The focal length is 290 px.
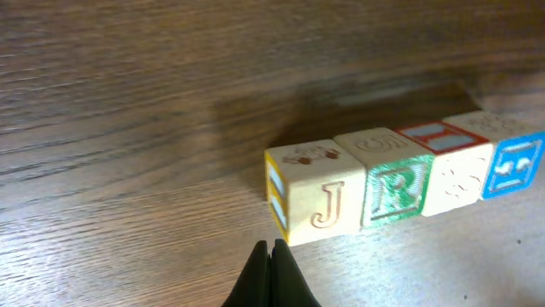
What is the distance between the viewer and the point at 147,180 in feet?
0.375

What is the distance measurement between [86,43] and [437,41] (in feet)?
0.450

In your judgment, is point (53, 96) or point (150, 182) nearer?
point (53, 96)

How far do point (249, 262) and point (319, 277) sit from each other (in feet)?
0.351

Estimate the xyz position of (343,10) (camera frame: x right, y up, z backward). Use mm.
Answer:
(27, 55, -108)

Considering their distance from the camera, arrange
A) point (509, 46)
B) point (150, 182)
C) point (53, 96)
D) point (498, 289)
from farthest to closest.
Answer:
point (498, 289), point (509, 46), point (150, 182), point (53, 96)

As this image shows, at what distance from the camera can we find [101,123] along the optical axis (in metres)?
0.101

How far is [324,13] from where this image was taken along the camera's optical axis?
0.106m

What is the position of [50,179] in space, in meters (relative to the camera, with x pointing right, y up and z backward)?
(-0.082, -0.010, -0.104)

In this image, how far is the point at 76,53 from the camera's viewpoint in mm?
91

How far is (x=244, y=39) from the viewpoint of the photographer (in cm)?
10.3

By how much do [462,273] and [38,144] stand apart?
269 mm

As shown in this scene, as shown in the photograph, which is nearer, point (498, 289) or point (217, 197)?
point (217, 197)

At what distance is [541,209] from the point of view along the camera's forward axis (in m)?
0.204

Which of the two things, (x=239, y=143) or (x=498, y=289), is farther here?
(x=498, y=289)

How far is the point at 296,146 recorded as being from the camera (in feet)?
0.398

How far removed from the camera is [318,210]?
0.343 feet

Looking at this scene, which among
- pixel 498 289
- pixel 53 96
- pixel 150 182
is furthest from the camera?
pixel 498 289

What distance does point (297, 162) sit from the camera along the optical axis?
0.109 meters

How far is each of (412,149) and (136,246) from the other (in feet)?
0.407

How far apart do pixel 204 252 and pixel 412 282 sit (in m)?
0.150

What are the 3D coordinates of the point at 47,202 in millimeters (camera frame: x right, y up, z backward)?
(-85, -18, -107)

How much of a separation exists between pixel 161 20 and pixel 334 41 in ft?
0.209
